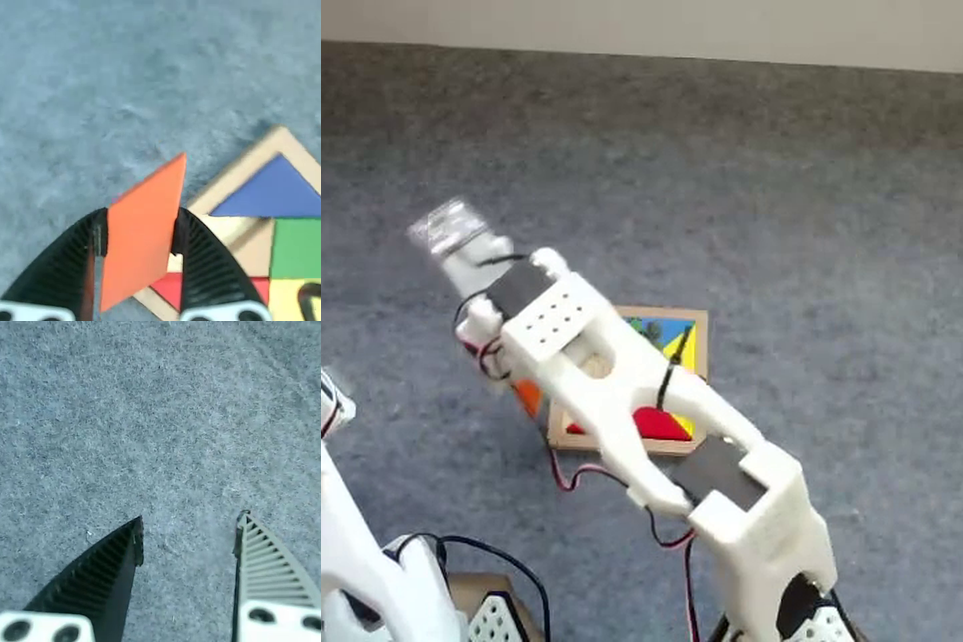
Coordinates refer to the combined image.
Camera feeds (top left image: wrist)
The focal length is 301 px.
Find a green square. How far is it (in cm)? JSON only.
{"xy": [305, 244], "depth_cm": 16.0}
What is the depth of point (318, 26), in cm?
14.3
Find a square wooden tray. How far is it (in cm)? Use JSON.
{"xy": [244, 168], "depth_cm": 15.3}
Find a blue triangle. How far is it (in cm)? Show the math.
Position in the image: (277, 190)
Edge pixels: (273, 158), (273, 217)
Size in the image = 217 - 158 = 59 px
True size ≈ 3.1 cm
Depth = focal length · true size / size in the image = 301 · 3.1 / 59 = 15.8 cm
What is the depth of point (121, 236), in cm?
12.5
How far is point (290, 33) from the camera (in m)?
0.14
